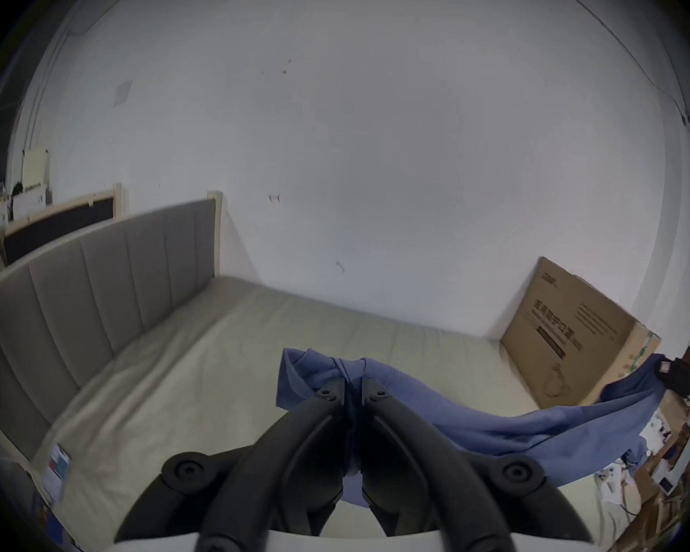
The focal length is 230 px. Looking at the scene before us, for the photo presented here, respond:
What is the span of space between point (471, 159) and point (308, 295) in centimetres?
91.5

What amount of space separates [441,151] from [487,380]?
904 mm

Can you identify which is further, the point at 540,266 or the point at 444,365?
the point at 540,266

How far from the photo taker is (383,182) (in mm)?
825

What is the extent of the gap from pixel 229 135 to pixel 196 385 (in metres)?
0.96

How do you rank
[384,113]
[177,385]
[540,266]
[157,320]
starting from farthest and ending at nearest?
[540,266], [384,113], [157,320], [177,385]

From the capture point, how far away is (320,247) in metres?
0.95

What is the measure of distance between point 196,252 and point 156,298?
26.3 centimetres

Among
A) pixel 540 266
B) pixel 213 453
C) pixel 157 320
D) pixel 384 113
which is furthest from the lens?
pixel 540 266

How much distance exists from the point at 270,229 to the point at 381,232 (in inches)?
18.44

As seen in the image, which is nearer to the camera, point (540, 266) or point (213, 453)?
point (213, 453)

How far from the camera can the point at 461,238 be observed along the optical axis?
867 mm

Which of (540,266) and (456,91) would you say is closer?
(456,91)

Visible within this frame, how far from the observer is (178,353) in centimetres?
53.0

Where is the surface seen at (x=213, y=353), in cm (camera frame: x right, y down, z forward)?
(-38.9, 22.4, 57.8)

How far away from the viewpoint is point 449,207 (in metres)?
0.83

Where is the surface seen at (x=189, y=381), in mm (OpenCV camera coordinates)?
(-406, 269, 461)

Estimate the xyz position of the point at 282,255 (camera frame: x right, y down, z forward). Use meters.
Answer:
(-0.274, -0.092, 0.980)

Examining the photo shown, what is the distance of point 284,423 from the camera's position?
6.8 centimetres

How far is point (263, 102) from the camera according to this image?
28.87 inches

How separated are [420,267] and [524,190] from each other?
59.4cm

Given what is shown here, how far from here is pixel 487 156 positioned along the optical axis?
0.72 meters

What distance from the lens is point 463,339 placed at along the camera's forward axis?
95.2 cm
